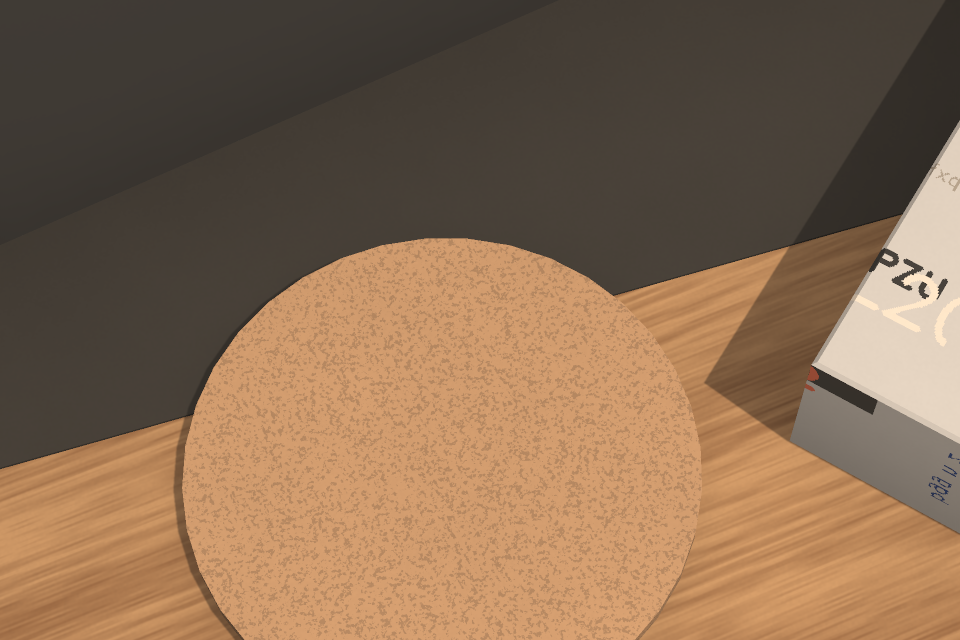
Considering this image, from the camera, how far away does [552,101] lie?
1.565 feet

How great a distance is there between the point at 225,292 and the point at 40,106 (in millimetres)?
57

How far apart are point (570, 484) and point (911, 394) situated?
2.80 inches

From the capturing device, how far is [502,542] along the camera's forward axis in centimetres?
42.9

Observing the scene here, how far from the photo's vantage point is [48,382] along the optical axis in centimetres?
45.0

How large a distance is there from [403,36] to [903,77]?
0.360 ft

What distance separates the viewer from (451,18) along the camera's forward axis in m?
0.474

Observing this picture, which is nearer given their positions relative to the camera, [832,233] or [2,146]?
[2,146]

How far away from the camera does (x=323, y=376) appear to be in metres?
0.445

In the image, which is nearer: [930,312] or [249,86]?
[930,312]

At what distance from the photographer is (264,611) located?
42.3cm

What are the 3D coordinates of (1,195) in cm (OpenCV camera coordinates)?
(-9.8, -2.6, 44.9)

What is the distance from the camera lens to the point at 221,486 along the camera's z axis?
17.12 inches

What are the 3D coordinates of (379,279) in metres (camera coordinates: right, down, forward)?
(-0.021, -0.008, 0.454)

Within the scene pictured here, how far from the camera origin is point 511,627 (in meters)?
0.421

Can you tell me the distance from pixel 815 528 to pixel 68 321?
16.0 centimetres

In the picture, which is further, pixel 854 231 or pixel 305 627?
pixel 854 231

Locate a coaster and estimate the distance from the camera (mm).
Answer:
[442, 456], 437 mm
